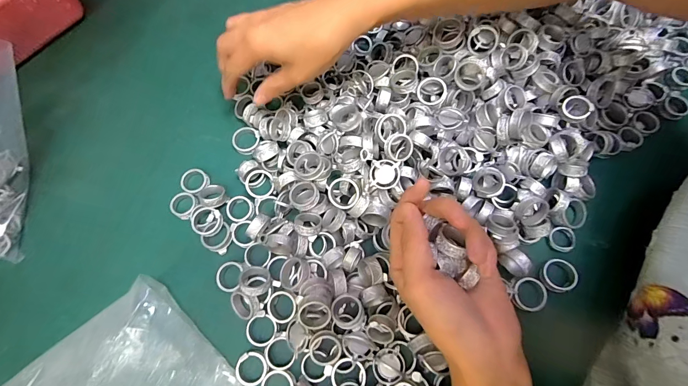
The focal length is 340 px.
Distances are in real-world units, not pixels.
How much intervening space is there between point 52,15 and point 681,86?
0.688 meters

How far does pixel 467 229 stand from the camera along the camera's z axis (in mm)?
210

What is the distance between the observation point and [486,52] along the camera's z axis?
1.057 feet

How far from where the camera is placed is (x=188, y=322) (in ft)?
0.889

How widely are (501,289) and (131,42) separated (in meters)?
0.458

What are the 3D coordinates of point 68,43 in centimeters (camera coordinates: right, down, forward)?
(-32.3, -17.5, 39.5)

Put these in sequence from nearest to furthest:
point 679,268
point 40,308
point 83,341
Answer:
point 679,268, point 83,341, point 40,308

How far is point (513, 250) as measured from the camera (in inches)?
11.25

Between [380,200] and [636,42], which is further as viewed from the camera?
[636,42]

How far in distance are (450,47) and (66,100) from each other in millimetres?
410

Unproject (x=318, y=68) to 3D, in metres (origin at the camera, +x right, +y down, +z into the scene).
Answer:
(-0.020, -0.099, 0.268)

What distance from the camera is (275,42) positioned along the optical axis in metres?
0.256

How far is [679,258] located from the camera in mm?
223

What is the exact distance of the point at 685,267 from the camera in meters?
0.218

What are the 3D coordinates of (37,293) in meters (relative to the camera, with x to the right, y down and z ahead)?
(-0.273, 0.089, 0.300)

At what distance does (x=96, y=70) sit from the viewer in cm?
38.1

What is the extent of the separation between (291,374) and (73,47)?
17.14 inches

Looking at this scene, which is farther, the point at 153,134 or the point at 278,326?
the point at 153,134

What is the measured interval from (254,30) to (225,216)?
0.164 meters

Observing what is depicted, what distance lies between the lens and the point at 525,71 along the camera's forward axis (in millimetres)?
312

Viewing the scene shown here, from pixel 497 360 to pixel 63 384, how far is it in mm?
303

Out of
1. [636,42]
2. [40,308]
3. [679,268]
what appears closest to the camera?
[679,268]

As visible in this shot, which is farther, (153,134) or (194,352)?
(153,134)
